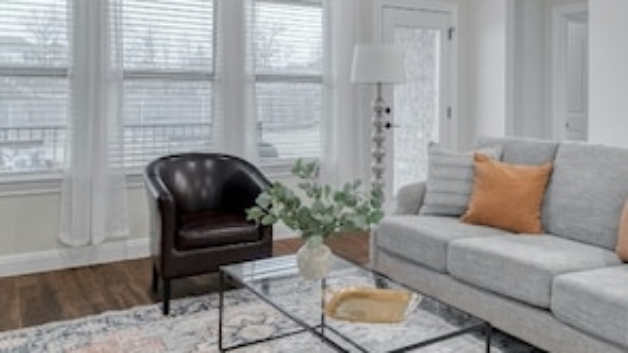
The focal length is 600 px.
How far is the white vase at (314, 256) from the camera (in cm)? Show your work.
Edges: (314, 236), (314, 280)
Physical size ≈ 18.2 cm
Size in the image = 280 − 236 = 44 px
Distance = focal length × physical size ÷ size in the image = 600 × 18.2 ÷ 44 = 248.2 cm
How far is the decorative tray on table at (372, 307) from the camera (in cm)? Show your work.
Edges: (325, 302), (419, 302)
Physical size ≈ 35.2 cm
Size in the image = 419 − 325 = 94 px
Distance = focal length × physical size ÷ size in the image = 600 × 35.2 ÷ 94 = 224.7 cm
